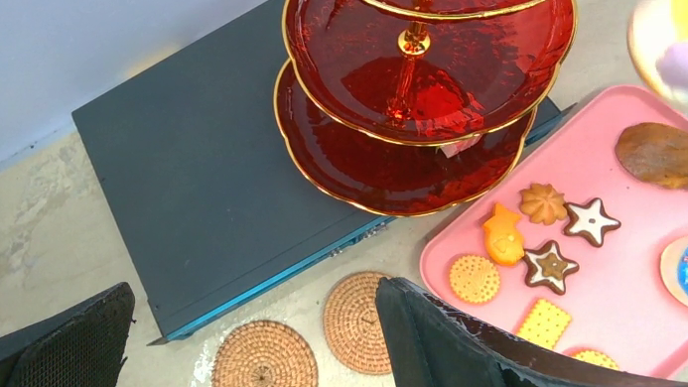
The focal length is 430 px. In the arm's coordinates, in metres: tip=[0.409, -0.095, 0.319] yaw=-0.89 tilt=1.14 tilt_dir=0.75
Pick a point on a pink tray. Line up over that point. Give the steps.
Pink tray: pixel (632, 323)
Going straight down, the gripper lands at: (322, 329)
Error right in the image ≈ 0.285 m
Error up in the image ≈ 0.002 m
Image right, in the arm's axes = (cos(yaw), sin(yaw)) = (cos(-0.89), sin(-0.89)) = (0.629, -0.777)
Image up, in the arm's axes = (-sin(yaw), cos(yaw)) = (0.777, 0.629)
Move = error right * image right + error up * image up = 0.285 * (0.629, -0.777) + 0.002 * (0.777, 0.629) = (0.181, -0.220) m
Target = tip + move = (0.409, -0.095) + (0.181, -0.220) = (0.590, -0.315) m
Length of the move = sqrt(0.181^2 + (-0.220)^2) = 0.285 m
Lined up already (within 0.02 m)? 0.285 >= 0.02, so no
